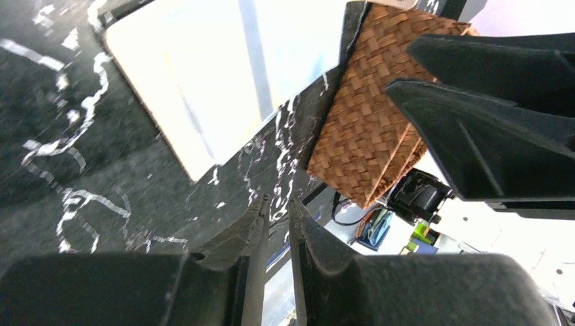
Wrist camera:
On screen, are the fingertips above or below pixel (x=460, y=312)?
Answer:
above
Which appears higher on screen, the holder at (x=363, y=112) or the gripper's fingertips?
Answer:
the holder at (x=363, y=112)
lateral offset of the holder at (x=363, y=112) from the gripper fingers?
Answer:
0.078 m right
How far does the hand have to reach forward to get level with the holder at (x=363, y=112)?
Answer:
0.132 m
